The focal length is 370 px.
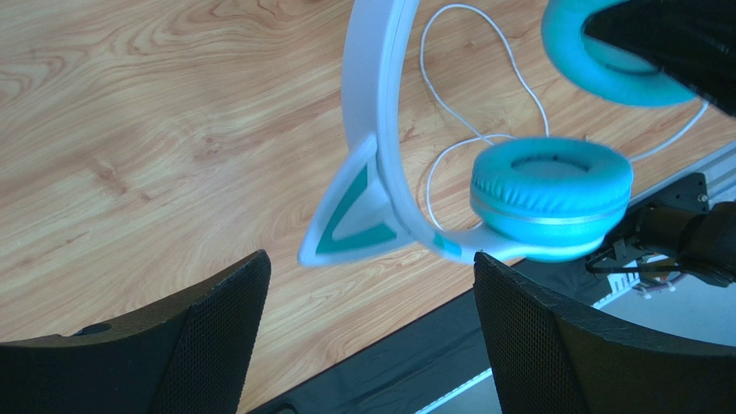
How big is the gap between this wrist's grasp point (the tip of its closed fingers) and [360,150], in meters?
0.045

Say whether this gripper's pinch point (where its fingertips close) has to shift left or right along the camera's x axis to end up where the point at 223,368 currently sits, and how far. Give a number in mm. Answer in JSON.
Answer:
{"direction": "left", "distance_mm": 41}

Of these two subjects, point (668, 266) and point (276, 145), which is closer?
point (276, 145)

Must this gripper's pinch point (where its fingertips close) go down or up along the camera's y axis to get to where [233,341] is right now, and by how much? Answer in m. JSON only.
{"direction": "down", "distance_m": 0.020}

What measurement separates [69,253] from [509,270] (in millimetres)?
386

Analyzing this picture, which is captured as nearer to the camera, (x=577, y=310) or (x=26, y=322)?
(x=577, y=310)

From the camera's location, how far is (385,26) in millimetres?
113

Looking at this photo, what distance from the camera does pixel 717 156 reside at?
1.672 ft

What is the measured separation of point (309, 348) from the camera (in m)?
0.419

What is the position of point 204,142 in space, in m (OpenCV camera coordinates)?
(-0.156, -0.063, 0.343)

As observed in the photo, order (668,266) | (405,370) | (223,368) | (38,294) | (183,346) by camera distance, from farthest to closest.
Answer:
(668,266)
(405,370)
(38,294)
(223,368)
(183,346)

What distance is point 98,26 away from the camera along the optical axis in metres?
0.303

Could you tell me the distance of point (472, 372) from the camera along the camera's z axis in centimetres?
47.9

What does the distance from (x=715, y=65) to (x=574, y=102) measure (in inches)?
11.98

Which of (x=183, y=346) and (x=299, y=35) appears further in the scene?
(x=299, y=35)

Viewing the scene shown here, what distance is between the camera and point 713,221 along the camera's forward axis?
1.277 ft

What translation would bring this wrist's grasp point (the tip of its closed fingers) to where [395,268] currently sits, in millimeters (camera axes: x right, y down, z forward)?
(26, 46, 275)

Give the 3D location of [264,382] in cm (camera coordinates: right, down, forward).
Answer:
(-12.2, 19.1, 41.4)

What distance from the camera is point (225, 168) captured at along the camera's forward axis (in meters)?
0.353

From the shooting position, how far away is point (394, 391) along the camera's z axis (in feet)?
1.493

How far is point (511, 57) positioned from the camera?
401mm

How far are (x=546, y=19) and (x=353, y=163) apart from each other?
0.452ft

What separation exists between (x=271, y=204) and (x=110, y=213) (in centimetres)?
14.3

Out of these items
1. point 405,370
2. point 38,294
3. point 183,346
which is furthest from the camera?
point 405,370

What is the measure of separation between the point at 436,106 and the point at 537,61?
129 mm

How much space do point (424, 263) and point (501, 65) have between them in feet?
0.766

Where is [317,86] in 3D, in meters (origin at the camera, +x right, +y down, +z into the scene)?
(-0.053, -0.119, 0.358)
